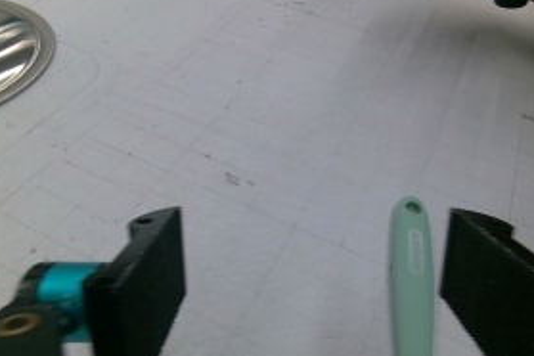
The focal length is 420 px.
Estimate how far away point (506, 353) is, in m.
0.082
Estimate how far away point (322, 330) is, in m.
0.169
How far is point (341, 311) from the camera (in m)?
0.175
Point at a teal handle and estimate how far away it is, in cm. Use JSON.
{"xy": [410, 268], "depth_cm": 18.8}
